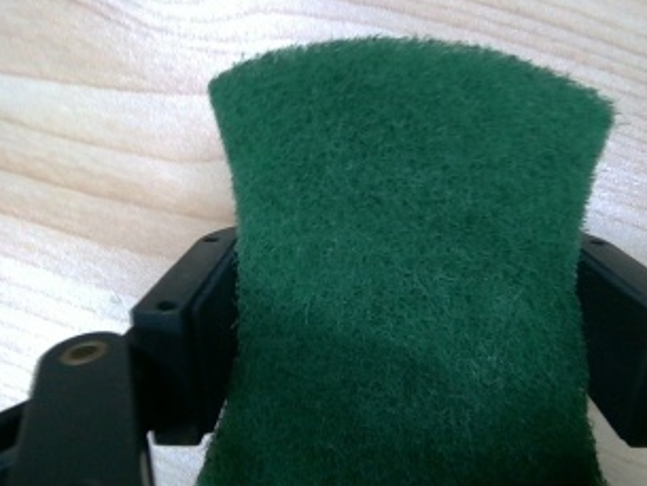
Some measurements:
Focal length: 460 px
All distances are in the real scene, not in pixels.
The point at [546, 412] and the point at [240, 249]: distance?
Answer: roughly 55 millimetres
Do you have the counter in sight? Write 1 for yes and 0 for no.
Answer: 1
